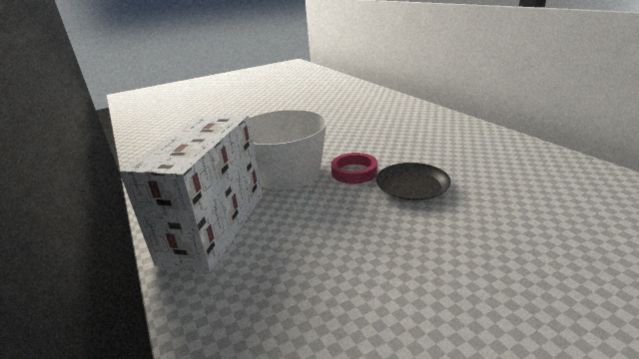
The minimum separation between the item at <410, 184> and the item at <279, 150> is 123 mm.
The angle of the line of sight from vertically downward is 61 degrees.
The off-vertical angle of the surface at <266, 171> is 12 degrees.
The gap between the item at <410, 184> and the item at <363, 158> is 12 mm.
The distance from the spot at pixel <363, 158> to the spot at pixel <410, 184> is 135 mm.
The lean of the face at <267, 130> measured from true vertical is 11 degrees.
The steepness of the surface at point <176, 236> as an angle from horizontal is 90 degrees.
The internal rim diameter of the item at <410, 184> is 140 mm.
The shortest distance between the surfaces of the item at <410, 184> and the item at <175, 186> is 228 mm.
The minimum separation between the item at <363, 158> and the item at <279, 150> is 21 mm.
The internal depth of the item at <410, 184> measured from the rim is 14 mm.
